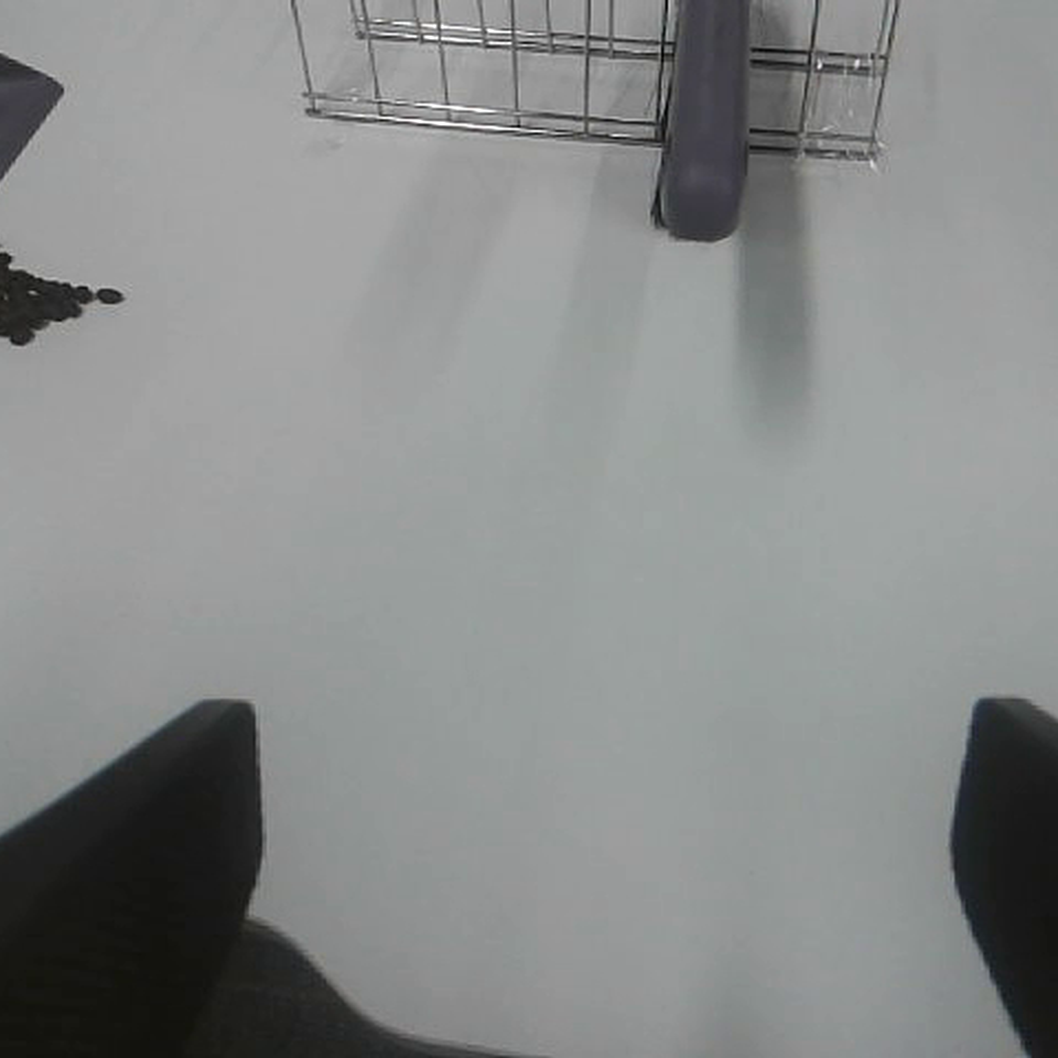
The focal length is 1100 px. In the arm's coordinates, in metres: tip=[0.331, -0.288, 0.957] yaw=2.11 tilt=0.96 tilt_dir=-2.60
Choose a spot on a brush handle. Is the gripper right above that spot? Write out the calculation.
Brush handle: pixel (702, 113)
Spot straight below the gripper: below the image
Offset right in the image ≈ 0.036 m
Offset up in the image ≈ 0.270 m
Image right, in the arm's axes = (cos(yaw), sin(yaw)) = (cos(2.11), sin(2.11)) = (-0.513, 0.858)
Image up, in the arm's axes = (-sin(yaw), cos(yaw)) = (-0.858, -0.513)
Move = offset right × image right + offset up × image up = 0.036 × (-0.513, 0.858) + 0.270 × (-0.858, -0.513) = (-0.250, -0.108) m
Goal = tip + move = (0.331, -0.288) + (-0.250, -0.108) = (0.081, -0.396) m
Distance to move = √((-0.250)² + (-0.108)²) = 0.272 m
Lined up (within 0.02 m)? 0.272 ≥ 0.02, so no
